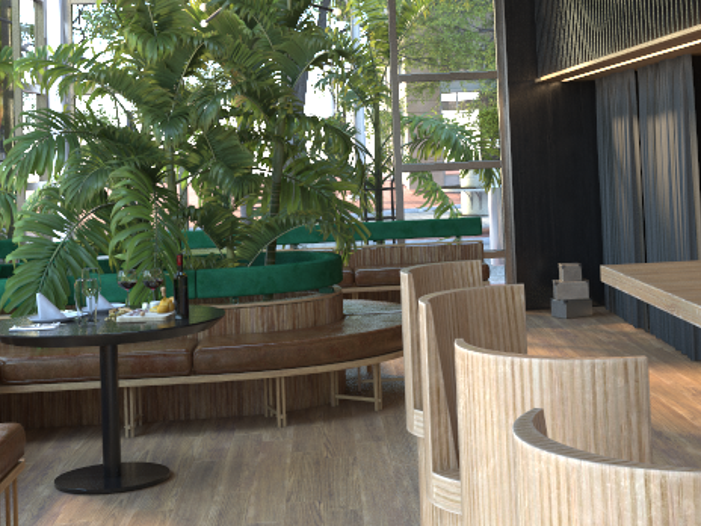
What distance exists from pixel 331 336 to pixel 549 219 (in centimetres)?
488

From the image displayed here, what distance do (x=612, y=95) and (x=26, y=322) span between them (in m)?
6.06

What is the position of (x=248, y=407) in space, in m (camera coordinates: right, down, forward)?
(-0.58, 0.81, 7.91)

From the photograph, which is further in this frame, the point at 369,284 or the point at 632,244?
the point at 369,284

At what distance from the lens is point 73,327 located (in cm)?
619

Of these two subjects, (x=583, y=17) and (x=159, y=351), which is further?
(x=583, y=17)

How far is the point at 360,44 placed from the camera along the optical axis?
12.0m

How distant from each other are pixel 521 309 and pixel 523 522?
1870 millimetres

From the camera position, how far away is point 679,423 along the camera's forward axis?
23.2 feet

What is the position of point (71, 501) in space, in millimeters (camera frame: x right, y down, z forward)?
(-1222, 1032, 6171)

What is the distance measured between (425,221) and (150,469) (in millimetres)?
5798

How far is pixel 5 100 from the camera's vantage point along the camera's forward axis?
8.58 meters

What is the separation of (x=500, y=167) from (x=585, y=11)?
8.81ft

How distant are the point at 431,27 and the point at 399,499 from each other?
273 inches

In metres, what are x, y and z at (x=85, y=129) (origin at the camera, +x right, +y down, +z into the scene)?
(-1.63, -0.83, 8.30)

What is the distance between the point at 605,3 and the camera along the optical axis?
351 inches

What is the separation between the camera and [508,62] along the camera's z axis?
11.9 metres

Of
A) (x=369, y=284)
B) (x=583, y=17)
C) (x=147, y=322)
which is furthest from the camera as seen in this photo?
(x=369, y=284)

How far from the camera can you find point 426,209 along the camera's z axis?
12.2 metres

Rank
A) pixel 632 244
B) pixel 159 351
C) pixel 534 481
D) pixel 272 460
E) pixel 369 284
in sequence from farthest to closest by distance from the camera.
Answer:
pixel 369 284 > pixel 632 244 > pixel 159 351 > pixel 272 460 > pixel 534 481

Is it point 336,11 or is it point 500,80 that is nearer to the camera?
point 336,11

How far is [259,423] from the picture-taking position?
301 inches

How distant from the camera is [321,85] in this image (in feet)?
39.6
